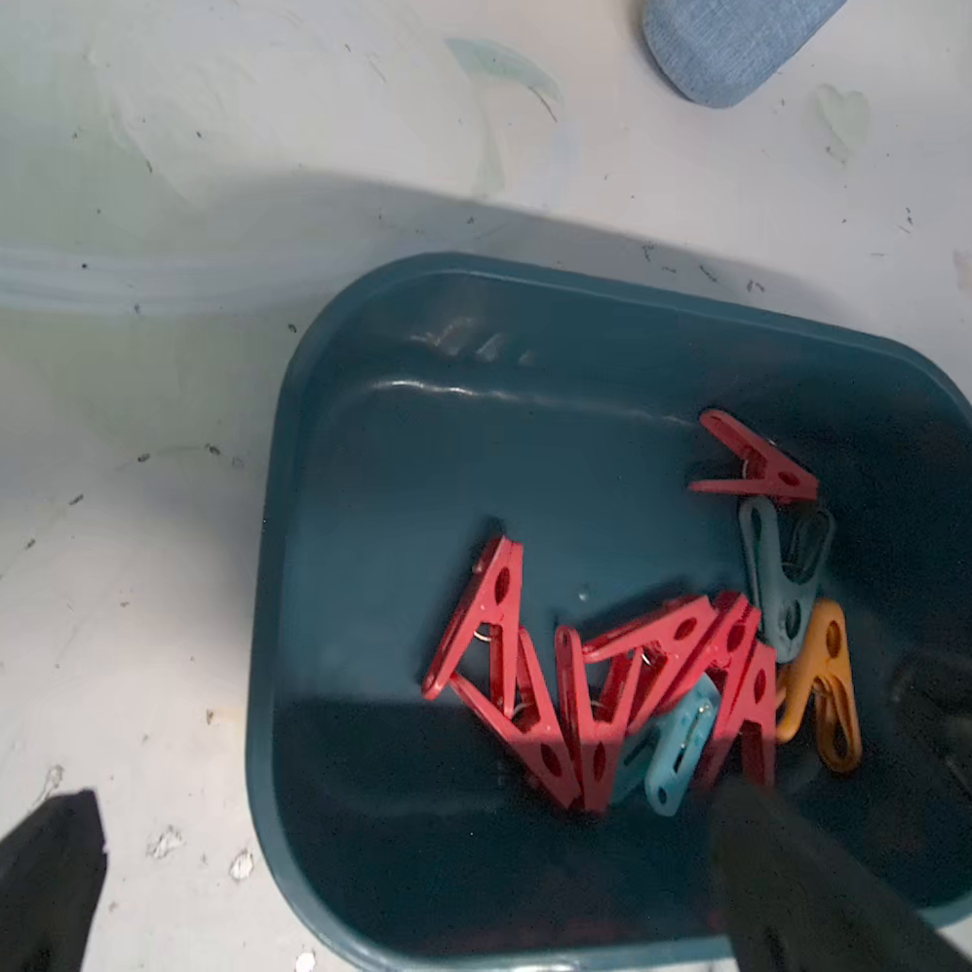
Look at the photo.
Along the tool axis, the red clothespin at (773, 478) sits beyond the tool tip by 159 mm.
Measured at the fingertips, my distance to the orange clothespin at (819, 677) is 227 mm.
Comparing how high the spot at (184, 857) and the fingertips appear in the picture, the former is lower.
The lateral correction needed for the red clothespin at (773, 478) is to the right.
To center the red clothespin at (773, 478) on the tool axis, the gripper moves 145 mm to the right and 47 mm down.
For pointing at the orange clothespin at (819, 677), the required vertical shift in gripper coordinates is down.
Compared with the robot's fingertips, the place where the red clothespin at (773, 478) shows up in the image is higher.
